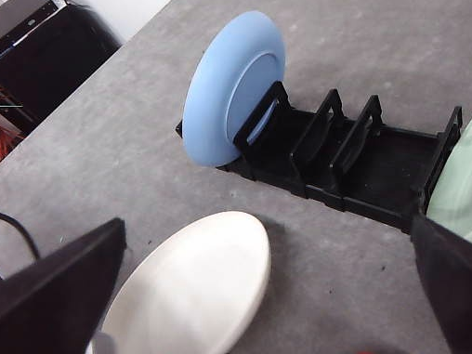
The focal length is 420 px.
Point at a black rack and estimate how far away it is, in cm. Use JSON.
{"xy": [369, 168], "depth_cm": 47.7}
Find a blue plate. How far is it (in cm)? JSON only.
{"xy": [243, 60], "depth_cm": 44.7}
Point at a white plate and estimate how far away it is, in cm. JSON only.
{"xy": [190, 300], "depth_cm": 46.1}
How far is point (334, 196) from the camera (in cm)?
45.5
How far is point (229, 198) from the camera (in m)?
0.540
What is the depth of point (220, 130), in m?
0.461
